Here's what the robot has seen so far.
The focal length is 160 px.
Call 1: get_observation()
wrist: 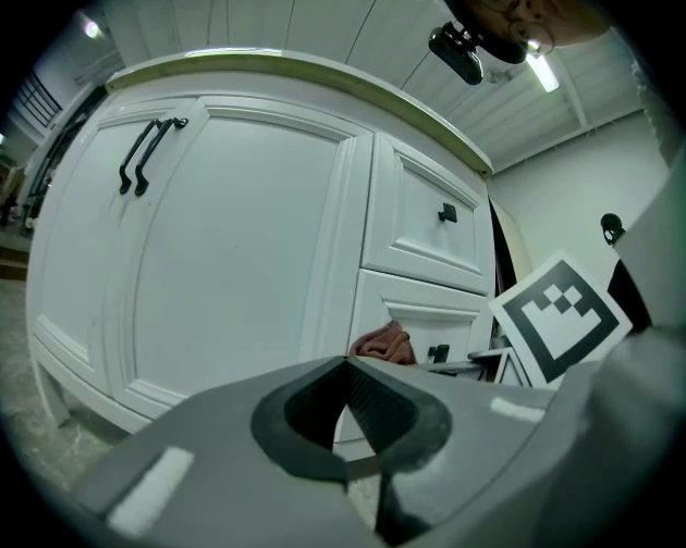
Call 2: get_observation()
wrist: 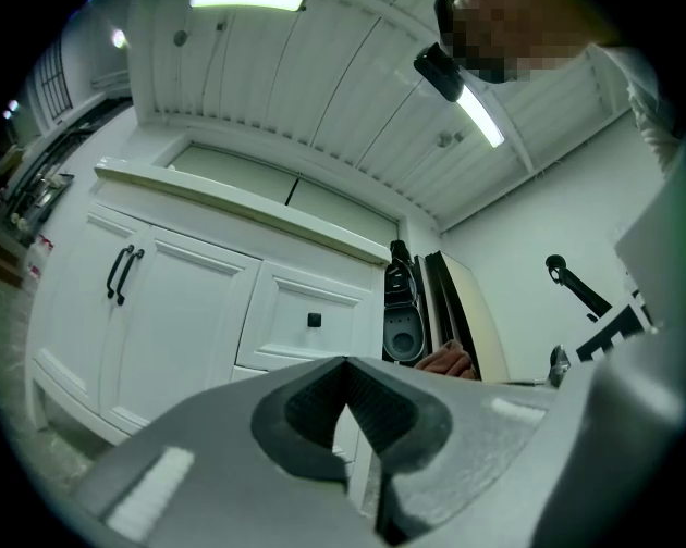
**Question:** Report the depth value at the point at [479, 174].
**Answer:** It's about 181.3cm away.

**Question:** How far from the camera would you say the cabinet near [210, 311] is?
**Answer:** That's 27.0cm.

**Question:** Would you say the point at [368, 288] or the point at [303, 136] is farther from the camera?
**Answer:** Looks like the point at [303, 136].

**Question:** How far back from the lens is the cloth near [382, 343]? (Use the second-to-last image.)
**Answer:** Looks like 15.1cm.

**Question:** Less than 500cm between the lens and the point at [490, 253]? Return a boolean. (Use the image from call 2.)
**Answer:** True

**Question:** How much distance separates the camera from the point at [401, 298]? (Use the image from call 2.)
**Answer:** Estimated at 137.2cm.

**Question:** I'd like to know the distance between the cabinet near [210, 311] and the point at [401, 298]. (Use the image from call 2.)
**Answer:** 135.4cm or so.

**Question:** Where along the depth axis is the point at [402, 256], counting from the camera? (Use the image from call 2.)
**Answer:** Maybe 159.6cm.

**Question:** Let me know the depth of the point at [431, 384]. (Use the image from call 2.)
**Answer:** It's roughly 6.4cm from the lens.

